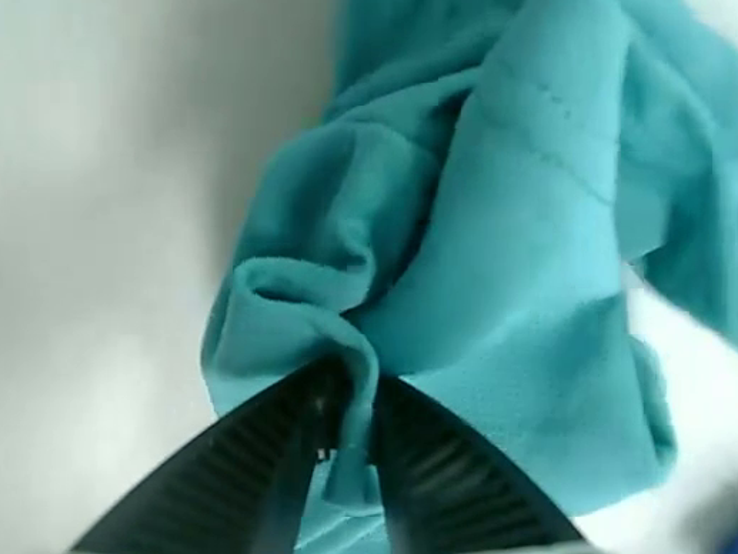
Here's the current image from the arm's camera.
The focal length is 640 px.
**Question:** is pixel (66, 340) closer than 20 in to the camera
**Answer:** yes

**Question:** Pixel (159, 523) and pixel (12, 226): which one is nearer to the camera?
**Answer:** pixel (159, 523)

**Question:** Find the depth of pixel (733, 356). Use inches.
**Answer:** 7 in

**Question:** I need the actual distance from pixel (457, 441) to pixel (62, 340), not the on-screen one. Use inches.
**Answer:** 4 in

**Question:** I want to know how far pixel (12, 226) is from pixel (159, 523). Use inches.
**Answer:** 4 in

